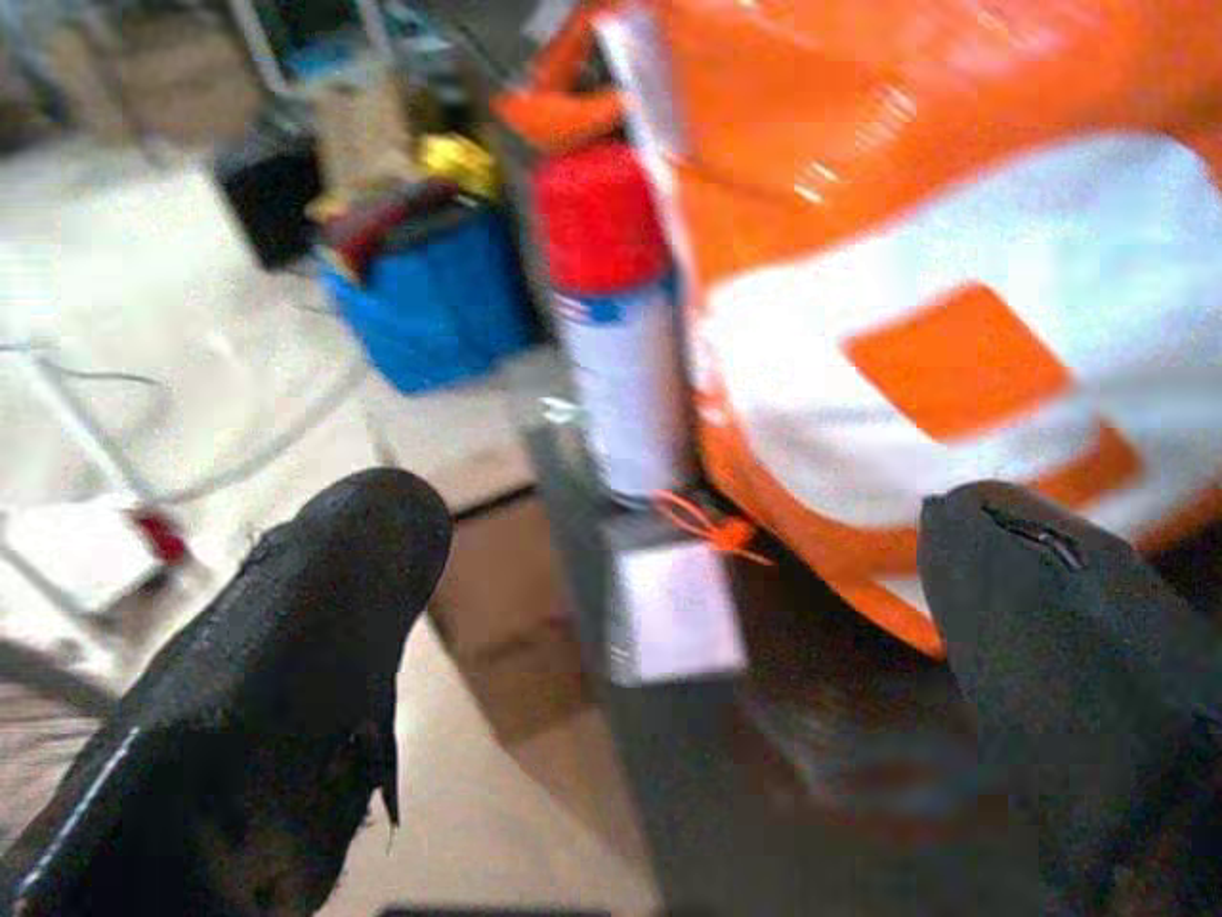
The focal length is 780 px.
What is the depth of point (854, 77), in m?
0.22
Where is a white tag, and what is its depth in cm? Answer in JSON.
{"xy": [680, 631], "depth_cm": 38.1}
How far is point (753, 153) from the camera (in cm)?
24.9
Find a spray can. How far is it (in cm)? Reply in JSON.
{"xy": [608, 258], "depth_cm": 33.9}
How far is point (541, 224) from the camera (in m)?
0.38
